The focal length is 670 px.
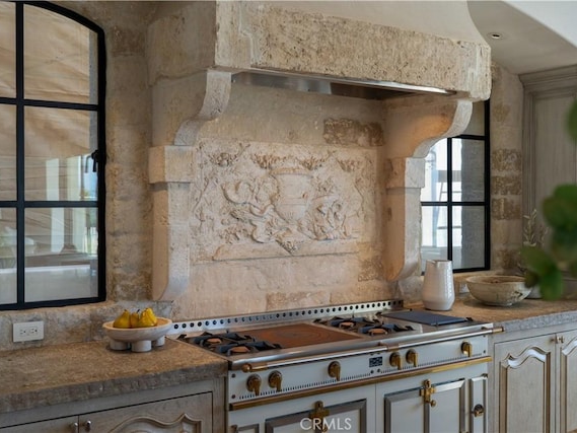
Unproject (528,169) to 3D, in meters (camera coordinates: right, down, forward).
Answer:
(1.67, -0.32, 4.62)

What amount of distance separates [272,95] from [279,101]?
0.05m

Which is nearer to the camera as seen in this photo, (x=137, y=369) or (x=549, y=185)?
(x=137, y=369)

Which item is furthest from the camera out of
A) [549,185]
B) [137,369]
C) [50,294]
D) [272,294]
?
[549,185]

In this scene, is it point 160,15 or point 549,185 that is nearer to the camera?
point 160,15

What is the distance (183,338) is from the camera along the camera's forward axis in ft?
10.0

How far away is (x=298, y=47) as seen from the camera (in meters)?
2.94

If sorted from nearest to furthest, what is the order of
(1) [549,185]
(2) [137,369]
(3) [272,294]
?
(2) [137,369]
(3) [272,294]
(1) [549,185]

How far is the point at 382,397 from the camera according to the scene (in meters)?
3.03

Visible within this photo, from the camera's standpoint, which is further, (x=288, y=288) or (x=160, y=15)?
(x=288, y=288)

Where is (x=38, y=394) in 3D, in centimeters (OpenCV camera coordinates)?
(-83, 59, 223)

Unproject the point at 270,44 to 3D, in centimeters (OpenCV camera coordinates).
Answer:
(-8, -74, 286)

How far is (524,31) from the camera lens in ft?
12.6

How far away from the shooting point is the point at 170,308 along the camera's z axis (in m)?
3.21

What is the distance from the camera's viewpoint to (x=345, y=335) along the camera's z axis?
313 centimetres

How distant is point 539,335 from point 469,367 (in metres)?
0.62

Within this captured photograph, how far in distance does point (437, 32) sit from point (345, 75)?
0.66 metres

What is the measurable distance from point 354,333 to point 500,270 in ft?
5.92

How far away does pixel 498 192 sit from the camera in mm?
4571

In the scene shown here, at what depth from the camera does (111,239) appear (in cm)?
306

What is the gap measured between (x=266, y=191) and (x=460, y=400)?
1.45 meters

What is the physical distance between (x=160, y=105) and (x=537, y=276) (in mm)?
2902

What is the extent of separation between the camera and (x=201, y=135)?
3.31m
